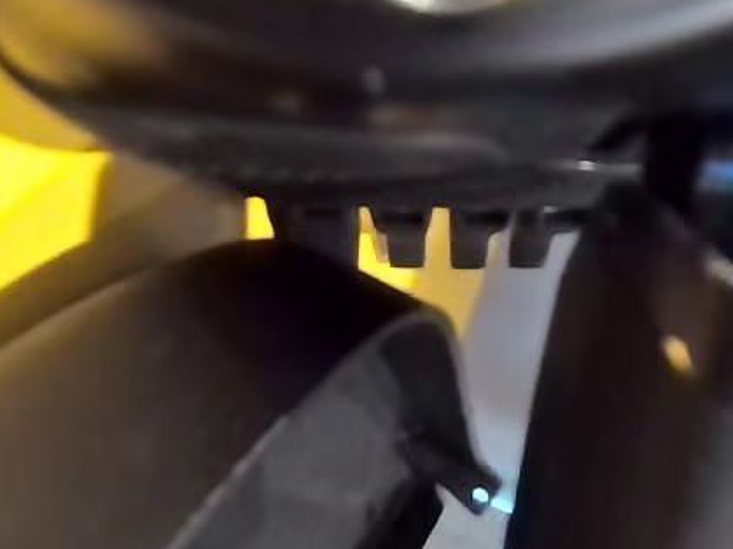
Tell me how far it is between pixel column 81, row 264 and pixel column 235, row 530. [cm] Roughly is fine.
8 centimeters
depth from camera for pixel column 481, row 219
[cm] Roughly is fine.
10 centimeters
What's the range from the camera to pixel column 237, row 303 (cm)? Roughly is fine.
9 centimeters
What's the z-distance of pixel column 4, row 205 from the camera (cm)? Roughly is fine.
10 centimeters
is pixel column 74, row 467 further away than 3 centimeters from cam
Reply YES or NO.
YES
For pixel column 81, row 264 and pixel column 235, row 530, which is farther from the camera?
pixel column 235, row 530
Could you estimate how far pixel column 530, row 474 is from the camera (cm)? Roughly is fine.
7 centimeters
